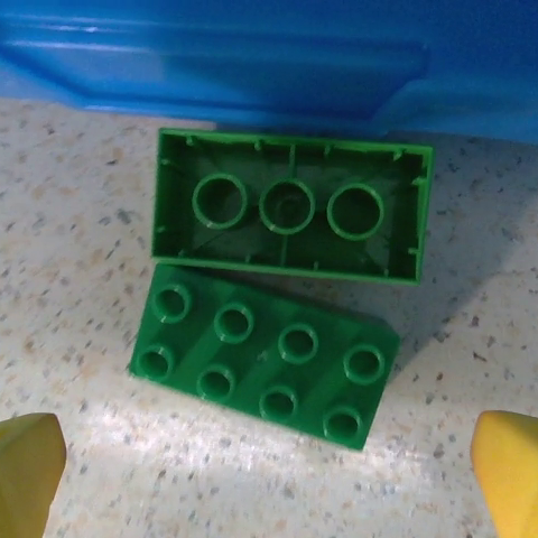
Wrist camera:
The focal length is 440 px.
Query: To reach the green brick at (299, 364), how far do I go left or right, up or down, forward or back, in cm?
Result: 0.8 right, 0.4 up and 1.9 forward
